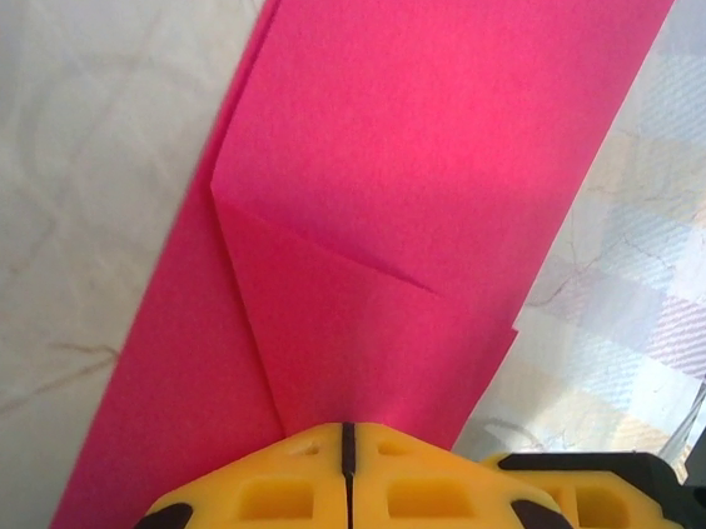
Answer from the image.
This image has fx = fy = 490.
Input: When you look at this photo, can you tell me which of the two, pixel (x=255, y=362) or pixel (x=572, y=472), is positioned farther away from the camera that took it?
Output: pixel (x=572, y=472)
Input: What's the depth of pixel (x=342, y=370) in this frame? (in cm) A rough figure will do.
Output: 8cm
Input: How far does pixel (x=460, y=55) lie from the point of view of this shot? (in cm) A rough figure will do.
Output: 8cm
Input: If I'm looking through this camera, how far away is pixel (x=396, y=245)? (in cm) A rough figure will do.
Output: 8cm
Input: Find the distance between pixel (x=287, y=404) and the camera. (in cm) A rough figure will do.
Output: 8cm
Input: What's the camera's distance to pixel (x=443, y=214)? (in cm) A rough figure will do.
Output: 9cm
